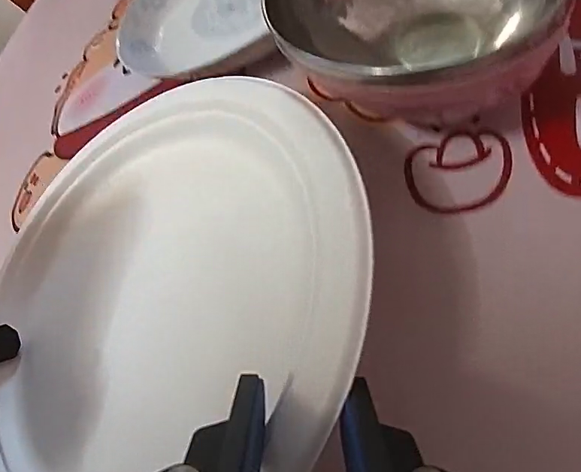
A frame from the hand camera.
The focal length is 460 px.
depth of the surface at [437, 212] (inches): 6.9
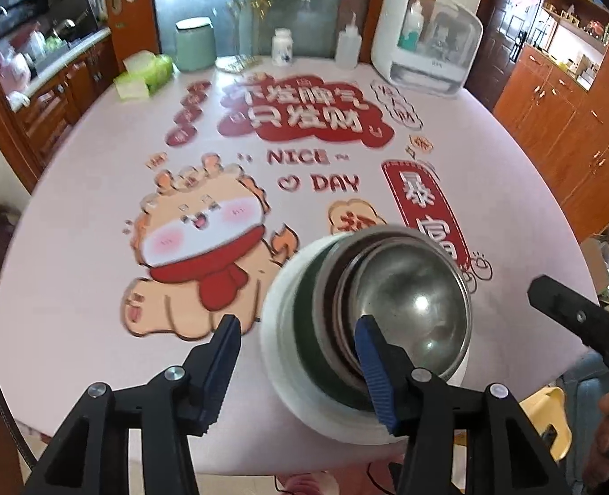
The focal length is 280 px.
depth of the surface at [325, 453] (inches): 8.1
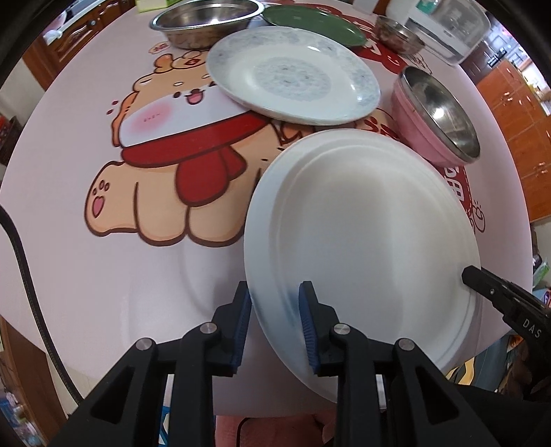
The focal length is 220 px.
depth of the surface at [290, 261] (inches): 5.1
